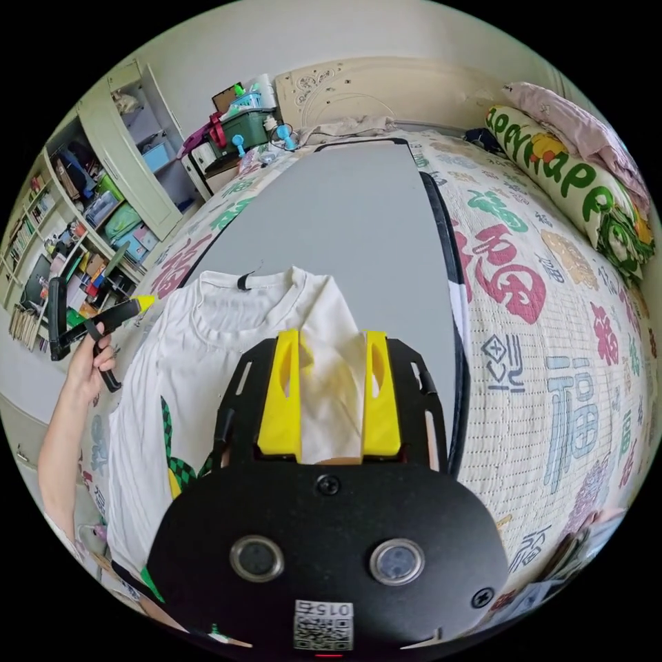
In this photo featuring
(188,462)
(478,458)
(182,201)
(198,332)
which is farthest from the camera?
(182,201)

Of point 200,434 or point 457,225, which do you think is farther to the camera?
point 457,225

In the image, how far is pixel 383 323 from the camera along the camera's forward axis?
245 millimetres

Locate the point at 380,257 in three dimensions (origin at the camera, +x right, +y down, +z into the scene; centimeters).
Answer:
(8.8, -13.1, 30.0)

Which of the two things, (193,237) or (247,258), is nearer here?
(247,258)

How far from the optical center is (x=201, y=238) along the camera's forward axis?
22.68 inches

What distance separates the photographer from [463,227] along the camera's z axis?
0.328m

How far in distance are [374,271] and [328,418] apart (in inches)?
8.71

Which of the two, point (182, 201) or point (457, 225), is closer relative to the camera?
point (457, 225)

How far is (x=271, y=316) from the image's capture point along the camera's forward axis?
0.283 meters

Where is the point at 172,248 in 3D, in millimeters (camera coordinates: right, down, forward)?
(-696, -395, 657)

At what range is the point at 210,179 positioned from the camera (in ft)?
4.443

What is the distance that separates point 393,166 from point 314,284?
1.975 feet

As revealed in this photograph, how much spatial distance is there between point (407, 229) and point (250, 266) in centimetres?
32.1

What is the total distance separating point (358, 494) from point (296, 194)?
0.678 meters

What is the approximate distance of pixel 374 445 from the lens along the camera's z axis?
0.061 meters

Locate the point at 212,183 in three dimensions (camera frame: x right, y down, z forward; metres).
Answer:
(-1.161, -1.547, 1.393)

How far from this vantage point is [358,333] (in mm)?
242

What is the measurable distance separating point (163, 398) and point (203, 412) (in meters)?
0.121

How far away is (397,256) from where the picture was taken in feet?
0.966

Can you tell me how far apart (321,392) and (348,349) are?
61 mm

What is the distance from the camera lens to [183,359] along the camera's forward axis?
0.967 ft

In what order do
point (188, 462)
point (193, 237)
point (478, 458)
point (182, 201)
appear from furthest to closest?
point (182, 201)
point (193, 237)
point (188, 462)
point (478, 458)
